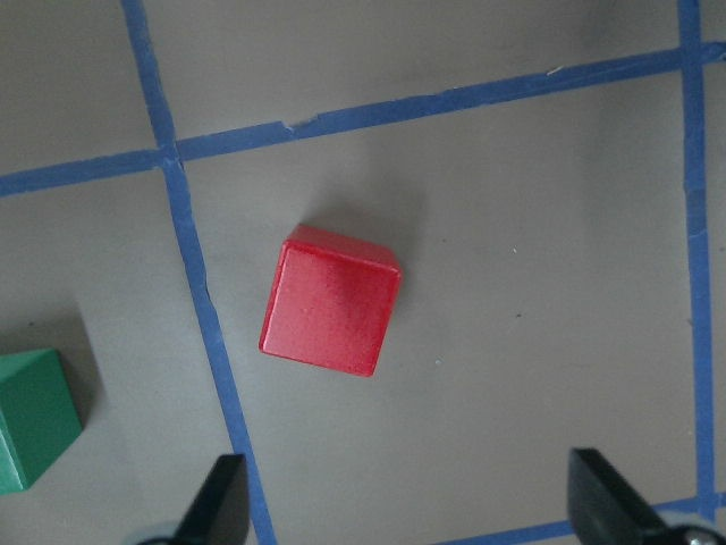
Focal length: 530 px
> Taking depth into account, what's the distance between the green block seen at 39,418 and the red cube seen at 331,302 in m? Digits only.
0.149
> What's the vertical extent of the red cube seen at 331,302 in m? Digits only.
0.049
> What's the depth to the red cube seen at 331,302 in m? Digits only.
0.209
